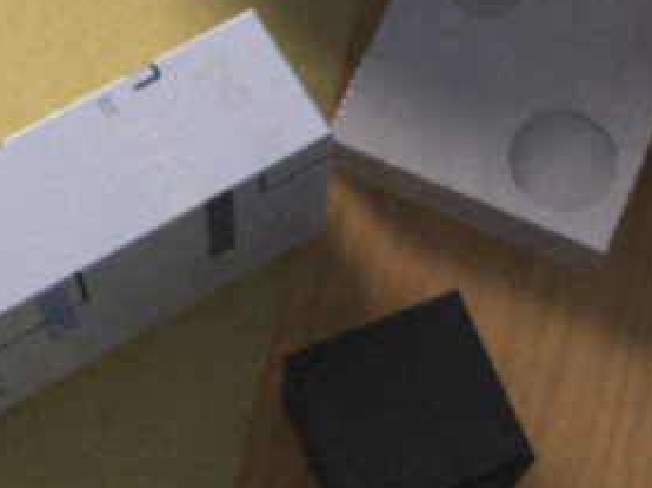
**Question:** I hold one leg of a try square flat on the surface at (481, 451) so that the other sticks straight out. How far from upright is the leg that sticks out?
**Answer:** 0°

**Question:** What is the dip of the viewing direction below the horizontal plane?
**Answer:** 70°

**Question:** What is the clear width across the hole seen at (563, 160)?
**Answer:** 31 mm

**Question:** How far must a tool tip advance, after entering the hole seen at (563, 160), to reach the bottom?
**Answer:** 3 mm

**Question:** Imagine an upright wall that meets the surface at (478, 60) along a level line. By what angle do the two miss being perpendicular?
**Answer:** 0°

